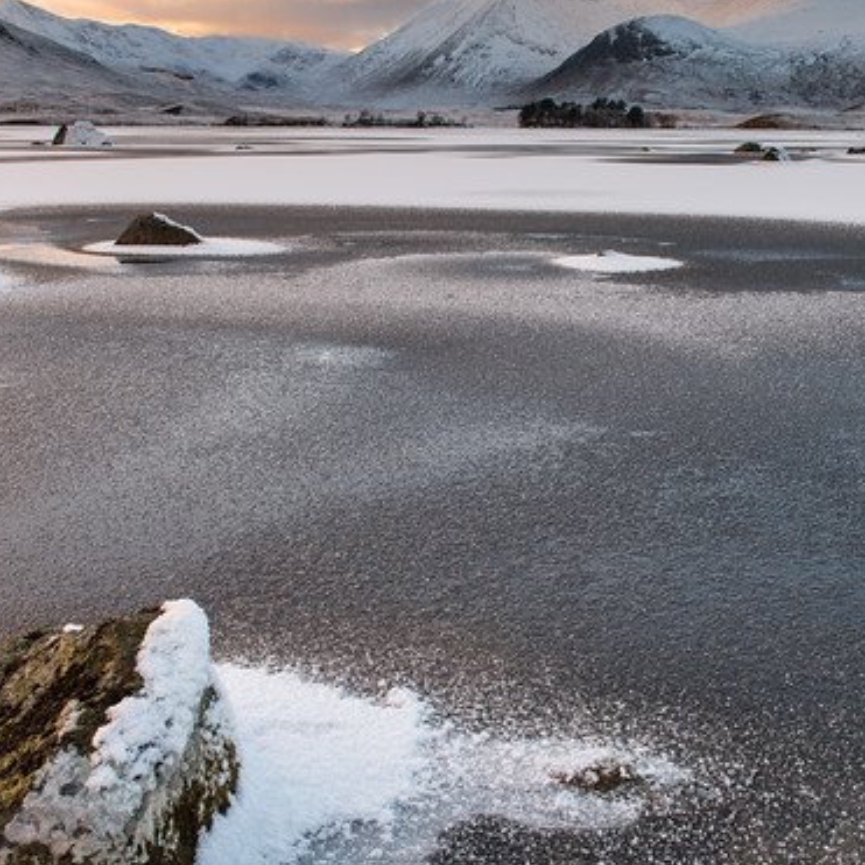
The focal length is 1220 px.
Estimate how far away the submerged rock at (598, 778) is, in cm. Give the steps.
Endpoints: (560, 784), (638, 772)
True size: about 19.7 cm
Size in pixels = sqrt((638 - 560)^2 + (784 - 772)^2) = 79 px
Distance = focal length * true size / size in pixels = 1220 * 19.7 / 79 = 304.2 cm
